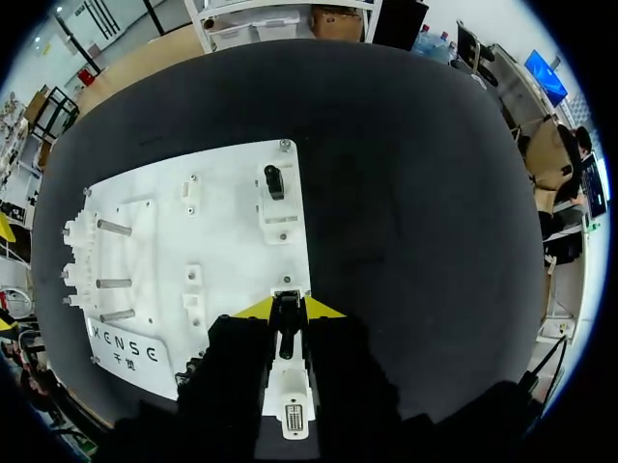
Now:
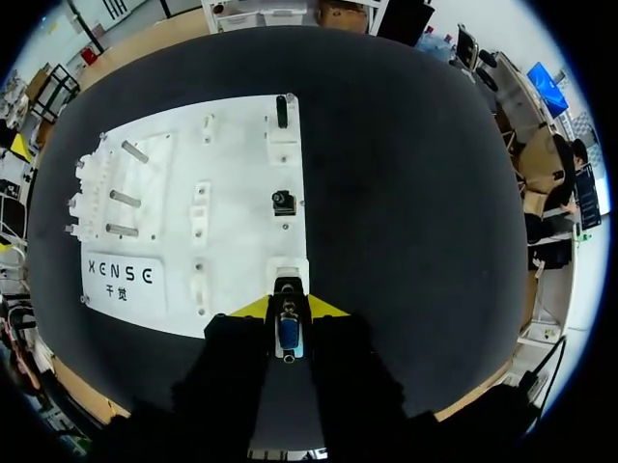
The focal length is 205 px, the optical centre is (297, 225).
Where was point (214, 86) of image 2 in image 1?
[197, 131]
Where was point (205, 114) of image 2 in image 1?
[189, 174]
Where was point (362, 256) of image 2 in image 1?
[378, 337]
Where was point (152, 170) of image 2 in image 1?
[137, 245]
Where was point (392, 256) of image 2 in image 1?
[410, 330]
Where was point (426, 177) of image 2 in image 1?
[450, 231]
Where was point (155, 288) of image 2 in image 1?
[162, 366]
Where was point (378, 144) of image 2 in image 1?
[396, 197]
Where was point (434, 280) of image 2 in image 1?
[452, 342]
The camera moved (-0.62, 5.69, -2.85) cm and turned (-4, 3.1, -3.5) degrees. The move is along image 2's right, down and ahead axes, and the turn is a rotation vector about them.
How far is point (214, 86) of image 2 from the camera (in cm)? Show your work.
In image 1: (197, 131)
Lens distortion: too large to triangulate
Estimated depth ~ 20.3 cm
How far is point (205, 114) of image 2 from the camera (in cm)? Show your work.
In image 1: (189, 174)
Lens distortion: too large to triangulate
Estimated depth ~ 19.0 cm
